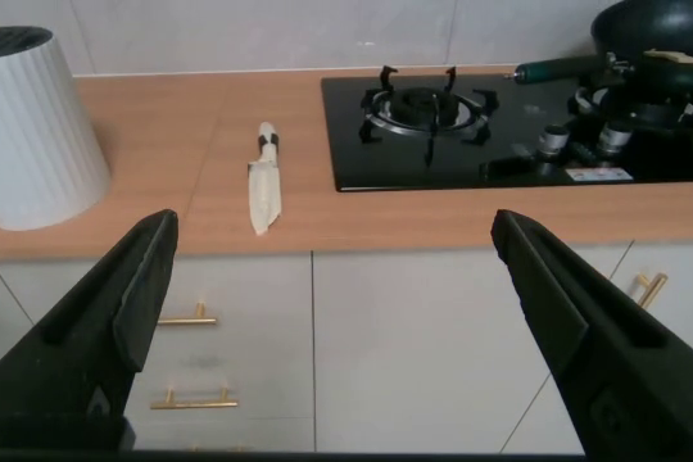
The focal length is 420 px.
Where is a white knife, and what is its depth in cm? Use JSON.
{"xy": [265, 175], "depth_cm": 54.2}
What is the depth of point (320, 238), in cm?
46.7
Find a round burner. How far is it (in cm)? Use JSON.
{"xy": [419, 104], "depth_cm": 66.4}
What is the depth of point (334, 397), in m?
0.733
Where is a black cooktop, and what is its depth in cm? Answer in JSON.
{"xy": [402, 161], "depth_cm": 57.8}
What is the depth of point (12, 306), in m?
0.527
